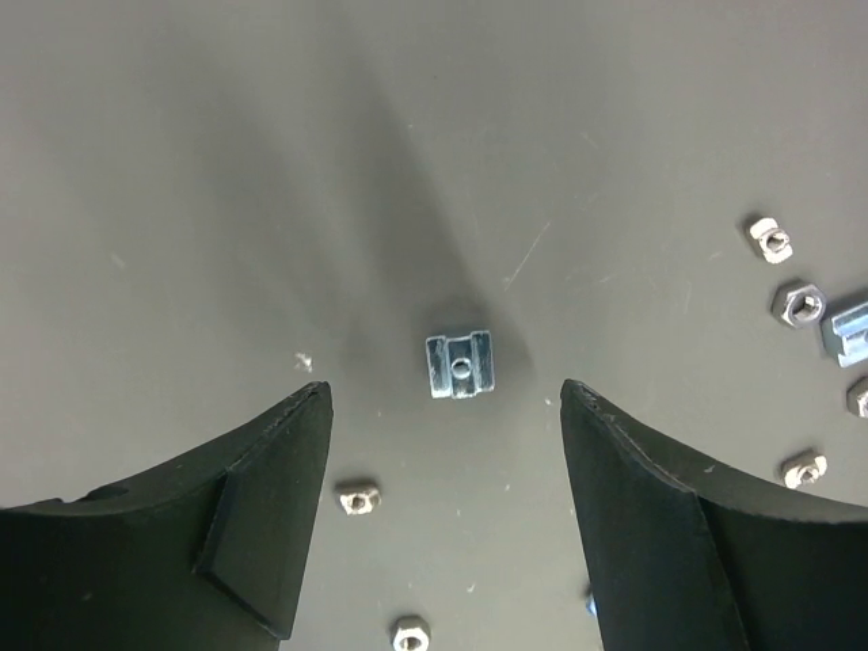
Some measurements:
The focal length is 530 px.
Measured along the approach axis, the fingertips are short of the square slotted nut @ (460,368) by 1.4 centimeters.
